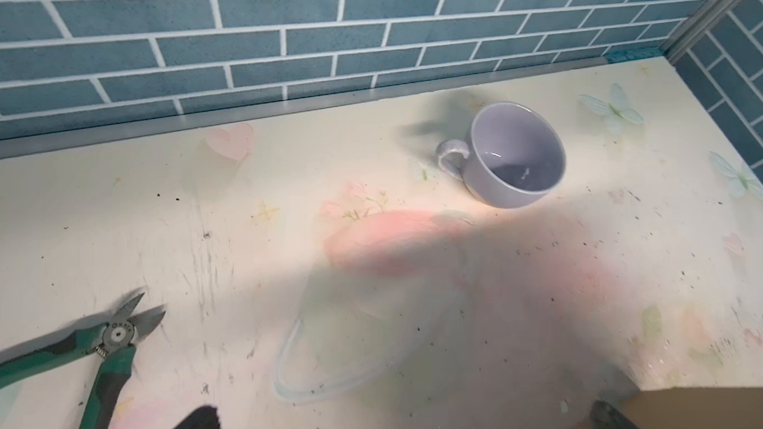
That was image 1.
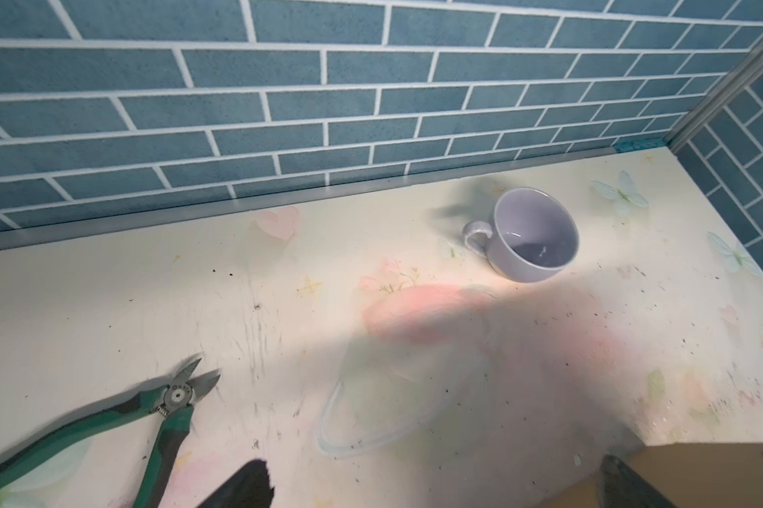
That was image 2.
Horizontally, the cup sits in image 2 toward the right.
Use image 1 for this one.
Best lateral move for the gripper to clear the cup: left.
